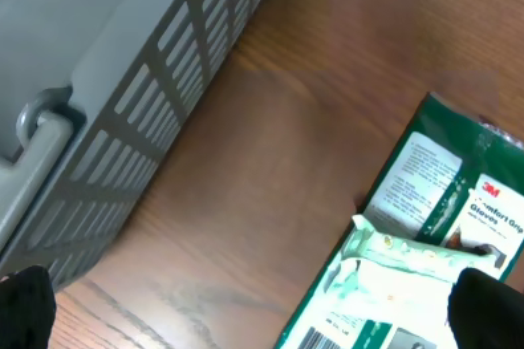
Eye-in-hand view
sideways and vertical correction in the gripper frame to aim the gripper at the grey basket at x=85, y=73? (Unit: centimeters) Left 5.2 centimeters / up 3.0 centimeters.
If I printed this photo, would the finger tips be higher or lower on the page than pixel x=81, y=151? Lower.
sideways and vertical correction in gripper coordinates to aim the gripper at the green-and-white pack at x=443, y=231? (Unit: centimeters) Right 17.1 centimeters / down 16.4 centimeters.
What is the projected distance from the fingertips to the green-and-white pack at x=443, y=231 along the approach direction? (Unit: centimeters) 23.1 centimeters.
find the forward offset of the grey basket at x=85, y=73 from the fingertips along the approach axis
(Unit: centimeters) 6.4 centimeters.
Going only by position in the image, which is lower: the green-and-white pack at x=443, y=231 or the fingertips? The fingertips.
